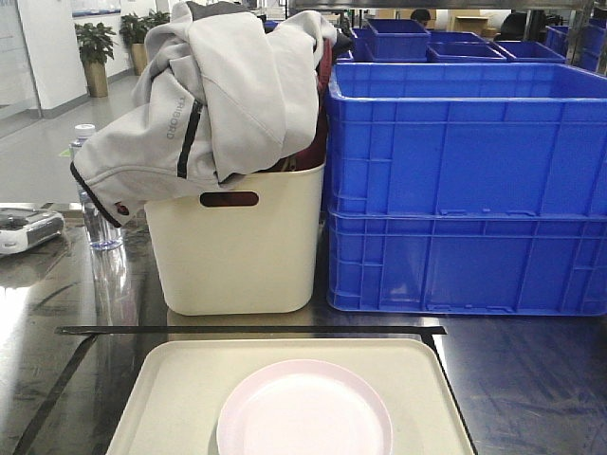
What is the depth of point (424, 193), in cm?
62.6
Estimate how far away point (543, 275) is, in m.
0.678
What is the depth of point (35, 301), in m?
0.745
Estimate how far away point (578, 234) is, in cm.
64.4
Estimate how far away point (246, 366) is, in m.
0.609
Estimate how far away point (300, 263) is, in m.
0.667
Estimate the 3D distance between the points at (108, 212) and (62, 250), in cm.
44.7
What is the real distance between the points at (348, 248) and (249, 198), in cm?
16.0
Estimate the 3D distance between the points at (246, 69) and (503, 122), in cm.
32.5
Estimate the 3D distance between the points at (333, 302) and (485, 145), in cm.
31.3
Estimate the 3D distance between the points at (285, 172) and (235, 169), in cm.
10.9
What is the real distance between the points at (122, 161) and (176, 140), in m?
0.068
